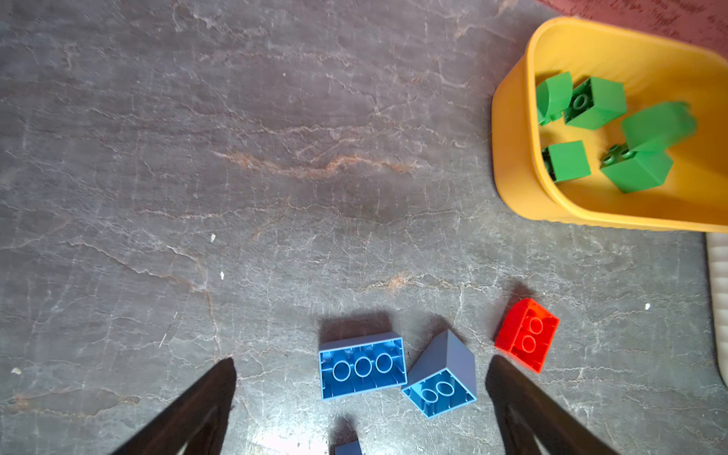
For the fingers to line up with the small green plastic brick seen at (597, 105), the hand should shift 23.4cm to the right.
To line the gripper up with the yellow tub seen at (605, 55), it needs to move 23.7cm to the right.
The lateral offset of the small red lego from the gripper fingertips is 14.6cm to the right.
For the fingers to line up with the blue brick seen at (362, 364), the hand should shift 0.3cm to the right.
Along the gripper's pointing direction, the blue brick seen at (362, 364) lies ahead of the fingertips by 6.9cm.
Only counting the approach direction, the small green plastic brick seen at (597, 105) is forward of the fingertip plane by 20.8cm.
